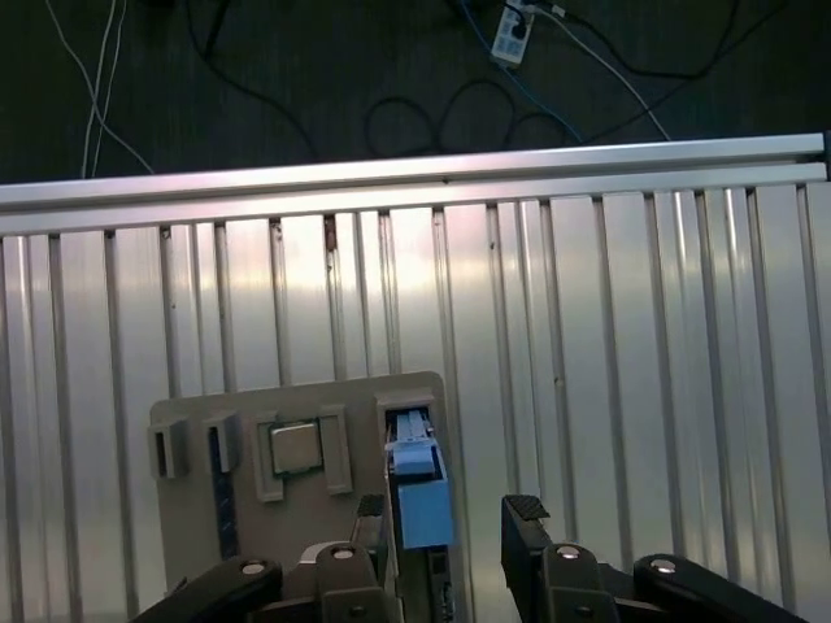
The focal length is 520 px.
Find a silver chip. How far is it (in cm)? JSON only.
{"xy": [296, 447], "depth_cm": 35.2}
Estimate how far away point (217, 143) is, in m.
1.221
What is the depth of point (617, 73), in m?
1.262
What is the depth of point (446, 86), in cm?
124.1
